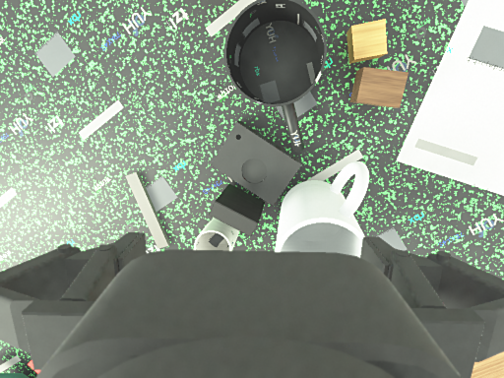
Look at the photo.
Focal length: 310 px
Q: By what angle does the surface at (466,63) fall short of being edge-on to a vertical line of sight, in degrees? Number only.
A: 90
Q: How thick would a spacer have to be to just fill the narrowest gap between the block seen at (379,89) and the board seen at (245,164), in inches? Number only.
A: 2.8
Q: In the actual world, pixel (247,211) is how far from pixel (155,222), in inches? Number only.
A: 4.8
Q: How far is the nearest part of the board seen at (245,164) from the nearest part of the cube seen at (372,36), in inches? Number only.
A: 3.8
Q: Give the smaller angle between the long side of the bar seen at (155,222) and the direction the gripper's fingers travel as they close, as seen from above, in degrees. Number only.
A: 69
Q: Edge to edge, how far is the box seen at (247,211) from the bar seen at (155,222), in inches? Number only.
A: 3.2
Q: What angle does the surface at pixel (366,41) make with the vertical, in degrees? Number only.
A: 90
